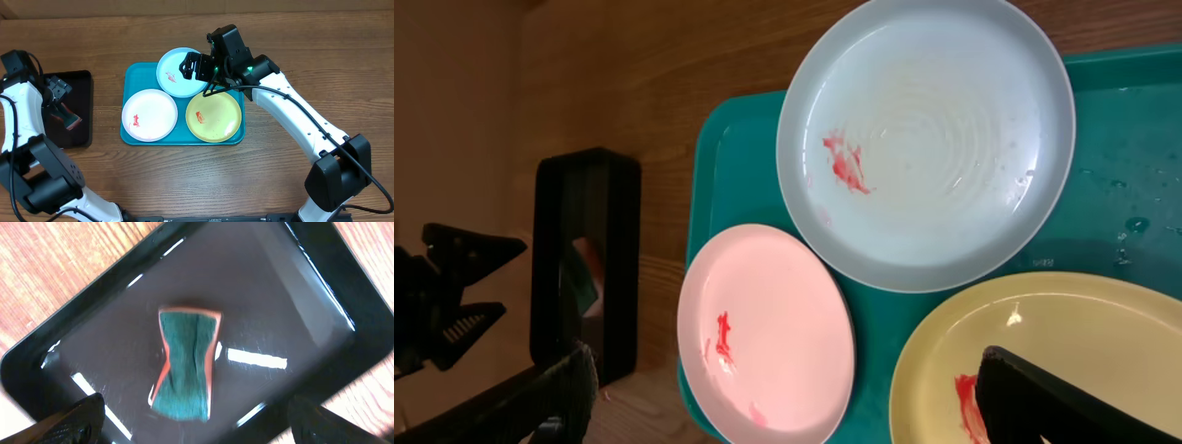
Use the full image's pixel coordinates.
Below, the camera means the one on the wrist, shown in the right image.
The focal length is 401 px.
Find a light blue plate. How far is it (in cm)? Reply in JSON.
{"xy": [935, 136], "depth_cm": 25.4}
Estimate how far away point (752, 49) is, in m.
0.371
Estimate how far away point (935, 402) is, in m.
0.250
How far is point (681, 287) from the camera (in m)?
0.415
